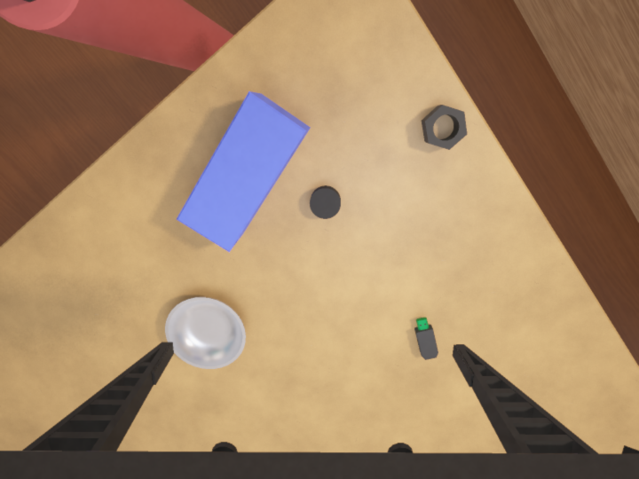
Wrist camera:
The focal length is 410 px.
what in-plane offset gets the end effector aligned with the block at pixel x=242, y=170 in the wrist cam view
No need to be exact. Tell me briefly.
Go 0.06m left and 0.03m up.
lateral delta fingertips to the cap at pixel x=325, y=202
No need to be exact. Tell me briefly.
Looks like 0.01m right.
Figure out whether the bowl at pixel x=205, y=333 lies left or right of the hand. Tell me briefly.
Left.
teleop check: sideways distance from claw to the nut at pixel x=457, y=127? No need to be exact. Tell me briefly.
From here, 0.12m right.
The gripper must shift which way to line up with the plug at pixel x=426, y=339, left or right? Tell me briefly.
Going by the photo, right.
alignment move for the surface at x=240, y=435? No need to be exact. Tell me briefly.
Move the gripper 0.09m left and 0.28m down.
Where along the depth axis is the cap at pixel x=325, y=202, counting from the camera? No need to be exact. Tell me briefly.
0.36m from the camera.
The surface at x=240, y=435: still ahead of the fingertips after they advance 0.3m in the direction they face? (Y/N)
N
